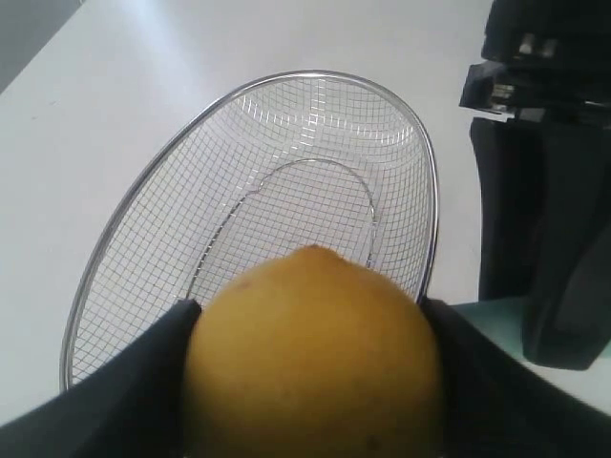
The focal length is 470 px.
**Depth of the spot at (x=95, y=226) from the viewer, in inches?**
16

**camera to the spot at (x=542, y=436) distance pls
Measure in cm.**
6

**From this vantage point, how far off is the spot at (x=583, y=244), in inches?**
5

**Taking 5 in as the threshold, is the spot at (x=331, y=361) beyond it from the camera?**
No

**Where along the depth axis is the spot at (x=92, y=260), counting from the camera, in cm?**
31

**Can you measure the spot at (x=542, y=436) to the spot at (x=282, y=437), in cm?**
4

